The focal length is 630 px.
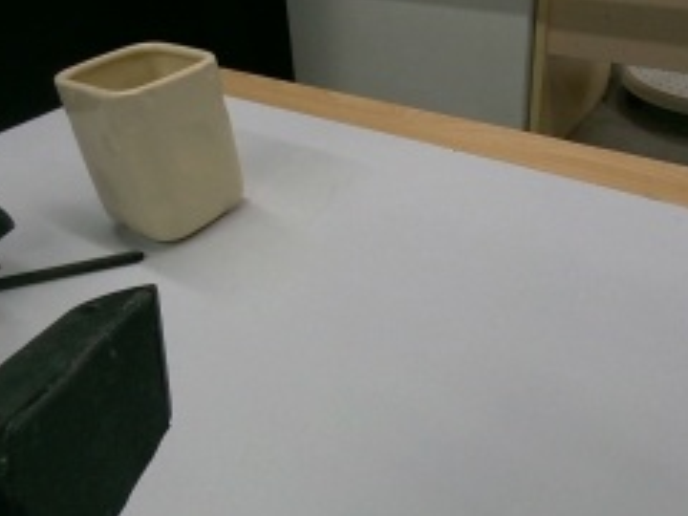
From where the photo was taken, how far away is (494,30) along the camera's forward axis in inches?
58.57

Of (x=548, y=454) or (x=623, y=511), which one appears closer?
(x=623, y=511)

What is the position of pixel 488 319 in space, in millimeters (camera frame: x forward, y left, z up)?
(332, -79, -33)

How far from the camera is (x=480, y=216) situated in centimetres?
41.6

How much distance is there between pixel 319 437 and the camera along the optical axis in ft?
0.93

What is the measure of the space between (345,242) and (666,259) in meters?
0.20

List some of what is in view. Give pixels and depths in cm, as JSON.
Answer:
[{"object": "cup", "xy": [150, 144], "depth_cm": 37.9}]

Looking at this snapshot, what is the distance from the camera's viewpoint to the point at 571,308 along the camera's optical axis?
0.33 metres

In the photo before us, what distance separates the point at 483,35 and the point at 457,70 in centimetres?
11.5

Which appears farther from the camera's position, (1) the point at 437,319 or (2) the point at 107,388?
(1) the point at 437,319

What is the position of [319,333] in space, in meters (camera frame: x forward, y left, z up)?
(0.339, 0.013, -0.041)

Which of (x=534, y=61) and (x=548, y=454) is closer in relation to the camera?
(x=548, y=454)

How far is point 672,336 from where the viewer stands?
306 mm

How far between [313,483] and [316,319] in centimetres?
10.5

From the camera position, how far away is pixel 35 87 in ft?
3.96

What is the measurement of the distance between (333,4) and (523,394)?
5.280 ft

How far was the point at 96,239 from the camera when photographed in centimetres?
44.2

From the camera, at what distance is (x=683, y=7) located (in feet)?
4.13
